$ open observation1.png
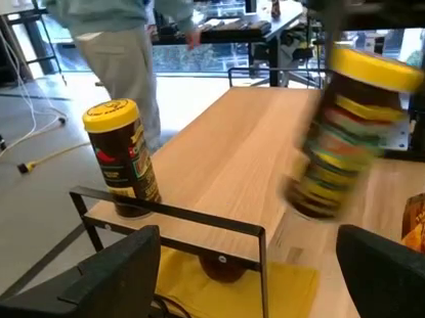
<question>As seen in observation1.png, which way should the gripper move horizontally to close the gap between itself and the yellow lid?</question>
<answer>Left.</answer>
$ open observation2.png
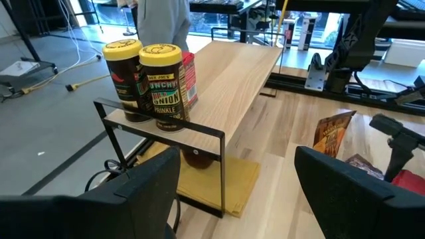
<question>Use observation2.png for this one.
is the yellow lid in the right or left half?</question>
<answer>Left.</answer>
